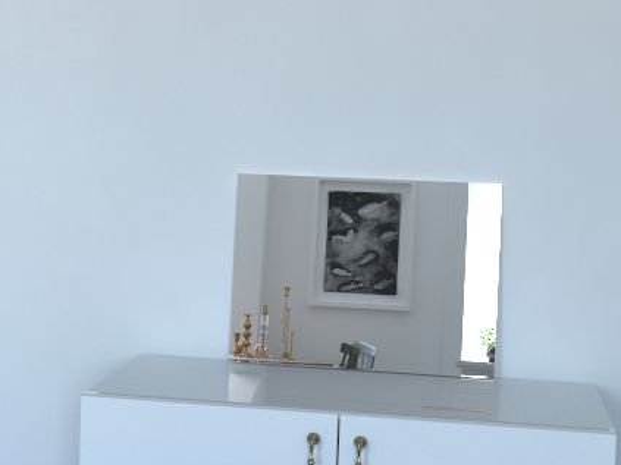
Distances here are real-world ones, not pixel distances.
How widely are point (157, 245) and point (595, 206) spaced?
1160mm

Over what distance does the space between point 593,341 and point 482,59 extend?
2.57 feet

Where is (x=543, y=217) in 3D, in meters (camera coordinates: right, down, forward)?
(0.60, -0.04, 3.38)

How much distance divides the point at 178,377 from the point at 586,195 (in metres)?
4.35

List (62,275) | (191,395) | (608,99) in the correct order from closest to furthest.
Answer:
(608,99) → (62,275) → (191,395)

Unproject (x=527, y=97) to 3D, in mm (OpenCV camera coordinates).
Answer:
(558, -349, 3360)

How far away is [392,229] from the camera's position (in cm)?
341

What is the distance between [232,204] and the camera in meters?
3.48

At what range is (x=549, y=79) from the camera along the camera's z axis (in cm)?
335

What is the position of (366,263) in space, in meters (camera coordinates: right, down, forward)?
(0.15, 0.08, 3.42)

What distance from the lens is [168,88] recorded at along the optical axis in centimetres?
348

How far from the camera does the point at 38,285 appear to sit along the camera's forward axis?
3.56 m

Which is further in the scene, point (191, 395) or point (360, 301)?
point (191, 395)

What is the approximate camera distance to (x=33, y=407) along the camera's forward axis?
360cm

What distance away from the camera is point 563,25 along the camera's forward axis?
3.34 metres

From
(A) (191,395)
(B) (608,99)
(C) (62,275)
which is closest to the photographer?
(B) (608,99)

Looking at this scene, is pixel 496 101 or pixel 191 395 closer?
pixel 496 101

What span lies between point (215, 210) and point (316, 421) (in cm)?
79

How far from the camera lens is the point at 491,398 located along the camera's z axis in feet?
28.2

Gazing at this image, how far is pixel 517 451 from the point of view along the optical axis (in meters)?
2.87

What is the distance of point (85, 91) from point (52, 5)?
10.1 inches

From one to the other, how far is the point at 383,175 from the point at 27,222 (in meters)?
1.00
